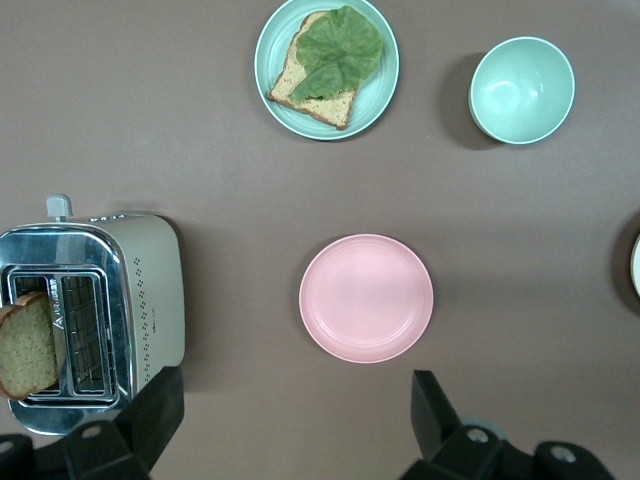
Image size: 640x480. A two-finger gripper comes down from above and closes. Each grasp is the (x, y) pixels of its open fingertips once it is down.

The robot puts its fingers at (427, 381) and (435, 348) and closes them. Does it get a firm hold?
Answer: No

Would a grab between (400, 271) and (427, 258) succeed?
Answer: Yes

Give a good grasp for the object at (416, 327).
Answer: [[349, 368], [356, 334]]

